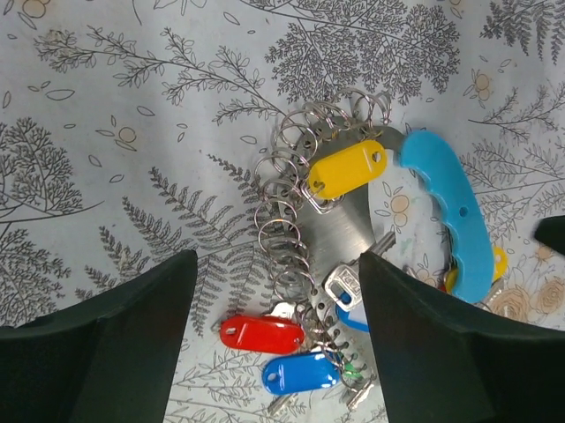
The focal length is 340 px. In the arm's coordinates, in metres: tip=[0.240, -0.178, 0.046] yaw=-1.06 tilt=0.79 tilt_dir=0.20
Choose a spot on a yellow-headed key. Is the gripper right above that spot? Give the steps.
Yellow-headed key: at (354, 166)
Going straight down, the gripper lands at: (255, 241)
Gap right in the picture ≈ 0.052 m
Gap up in the picture ≈ 0.040 m
Picture right, in the arm's axes = (cos(yaw), sin(yaw)) = (cos(-1.06), sin(-1.06)) = (0.489, -0.872)
Picture up, in the arm's axes = (-sin(yaw), cos(yaw)) = (0.872, 0.489)
Move = gap right × picture right + gap up × picture up = 0.052 × (0.489, -0.872) + 0.040 × (0.872, 0.489) = (0.060, -0.026) m
Goal = tip + move = (0.240, -0.178) + (0.060, -0.026) = (0.300, -0.204) m
Distance to move = √(0.060² + (-0.026)²) = 0.065 m
Lined up (within 0.02 m)? 0.065 ≥ 0.02, so no
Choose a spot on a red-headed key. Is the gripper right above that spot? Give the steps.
Red-headed key: at (266, 334)
Going straight down, the gripper lands at: (255, 241)
Gap right in the picture ≈ 0.004 m
Gap up in the picture ≈ -0.053 m
Picture right, in the arm's axes = (cos(yaw), sin(yaw)) = (cos(-1.06), sin(-1.06)) = (0.489, -0.872)
Picture up, in the arm's axes = (-sin(yaw), cos(yaw)) = (0.872, 0.489)
Move = gap right × picture right + gap up × picture up = 0.004 × (0.489, -0.872) + (-0.053) × (0.872, 0.489) = (-0.044, -0.029) m
Goal = tip + move = (0.240, -0.178) + (-0.044, -0.029) = (0.196, -0.207) m
Distance to move = √((-0.044)² + (-0.029)²) = 0.053 m
Lined up (within 0.02 m)? 0.053 ≥ 0.02, so no
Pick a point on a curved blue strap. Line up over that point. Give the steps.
Curved blue strap: at (426, 154)
Going straight down, the gripper lands at: (255, 241)
Gap right in the picture ≈ 0.100 m
Gap up in the picture ≈ 0.047 m
Picture right, in the arm's axes = (cos(yaw), sin(yaw)) = (cos(-1.06), sin(-1.06)) = (0.489, -0.872)
Picture up, in the arm's axes = (-sin(yaw), cos(yaw)) = (0.872, 0.489)
Move = gap right × picture right + gap up × picture up = 0.100 × (0.489, -0.872) + 0.047 × (0.872, 0.489) = (0.090, -0.064) m
Goal = tip + move = (0.240, -0.178) + (0.090, -0.064) = (0.330, -0.242) m
Distance to move = √(0.090² + (-0.064)²) = 0.110 m
Already lined up (within 0.02 m)? 0.110 ≥ 0.02, so no
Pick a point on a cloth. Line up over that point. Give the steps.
Cloth: at (142, 110)
Going straight down, the gripper lands at: (255, 241)
Gap right in the picture ≈ -0.055 m
Gap up in the picture ≈ 0.066 m
Picture right, in the arm's axes = (cos(yaw), sin(yaw)) = (cos(-1.06), sin(-1.06)) = (0.489, -0.872)
Picture up, in the arm's axes = (-sin(yaw), cos(yaw)) = (0.872, 0.489)
Move = gap right × picture right + gap up × picture up = -0.055 × (0.489, -0.872) + 0.066 × (0.872, 0.489) = (0.031, 0.080) m
Goal = tip + move = (0.240, -0.178) + (0.031, 0.080) = (0.271, -0.098) m
Distance to move = √(0.031² + 0.080²) = 0.086 m
Already lined up (within 0.02 m)? 0.086 ≥ 0.02, so no
